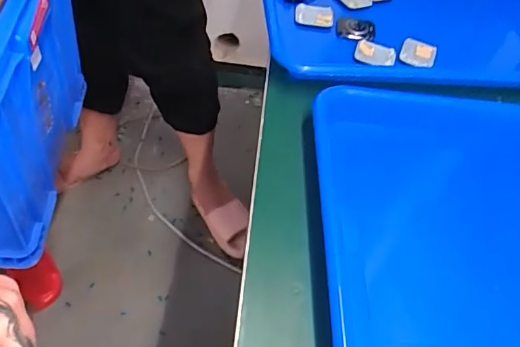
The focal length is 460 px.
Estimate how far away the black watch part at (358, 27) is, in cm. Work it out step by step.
Opposite edges: (336, 27), (375, 30)
Actual span ≈ 4.1 cm
Span in pixels = √((375 - 336)² + (30 - 27)²) = 39 px
Distance = focal length · actual span / span in pixels = 460 · 4.1 / 39 = 48.4 cm
